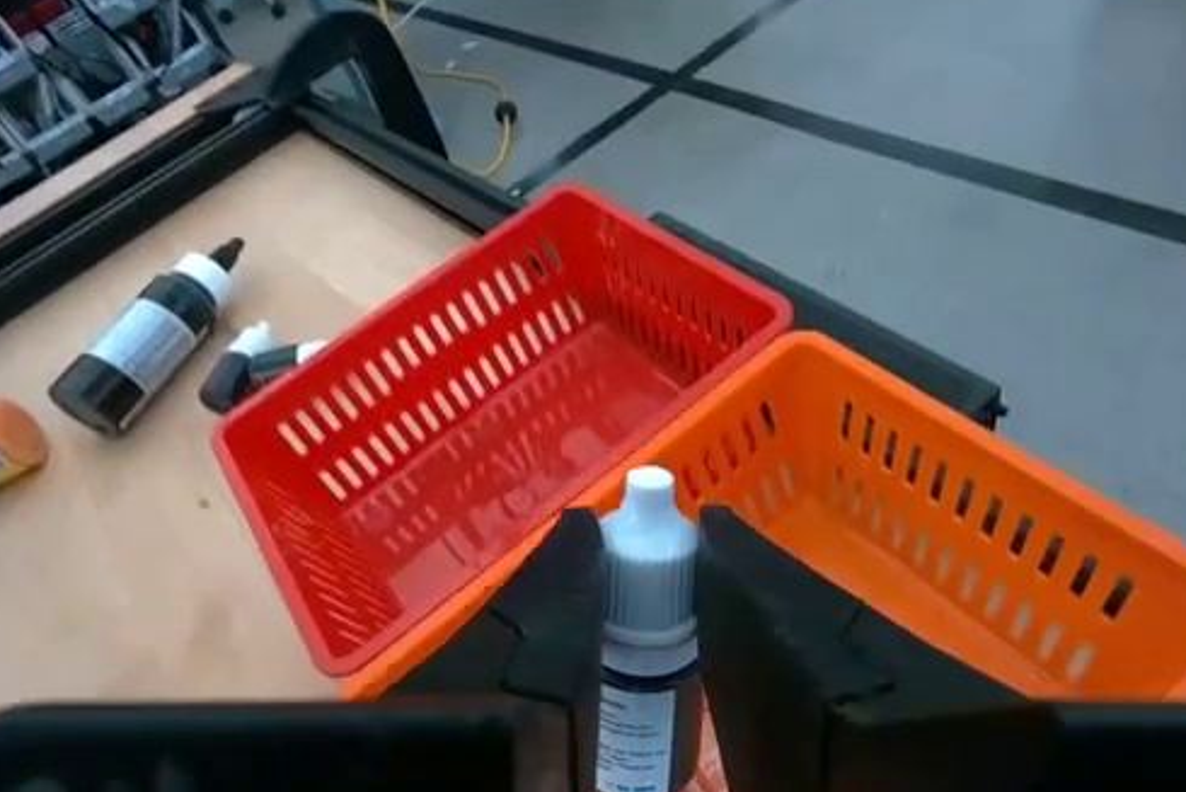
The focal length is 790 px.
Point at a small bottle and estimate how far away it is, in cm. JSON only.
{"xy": [117, 376], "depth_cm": 34.6}
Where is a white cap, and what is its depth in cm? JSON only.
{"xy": [649, 534], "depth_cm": 9.7}
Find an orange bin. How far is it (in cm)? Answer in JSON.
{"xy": [1041, 584], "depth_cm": 16.9}
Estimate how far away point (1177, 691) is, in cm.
12.8
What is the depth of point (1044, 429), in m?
1.129
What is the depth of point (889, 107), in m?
1.704
